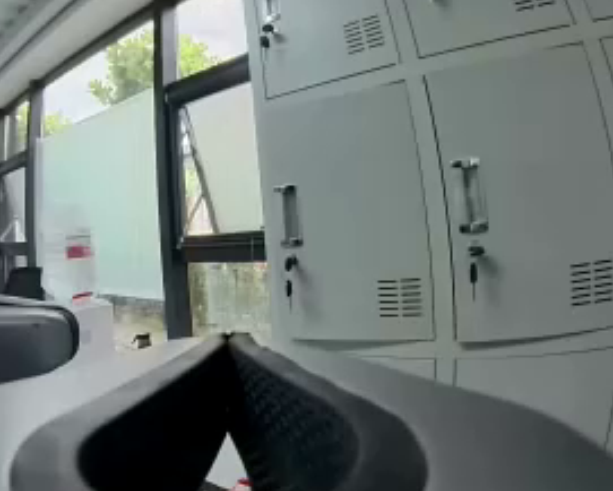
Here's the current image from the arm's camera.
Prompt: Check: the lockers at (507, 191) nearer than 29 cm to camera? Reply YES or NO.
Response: NO

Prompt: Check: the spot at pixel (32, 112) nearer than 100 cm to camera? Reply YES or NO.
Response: NO

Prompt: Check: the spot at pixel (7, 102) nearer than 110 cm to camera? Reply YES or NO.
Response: NO

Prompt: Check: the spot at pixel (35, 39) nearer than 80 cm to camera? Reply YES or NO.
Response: NO

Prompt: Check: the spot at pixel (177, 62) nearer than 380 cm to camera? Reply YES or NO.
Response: YES

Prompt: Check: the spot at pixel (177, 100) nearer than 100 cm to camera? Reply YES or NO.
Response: NO

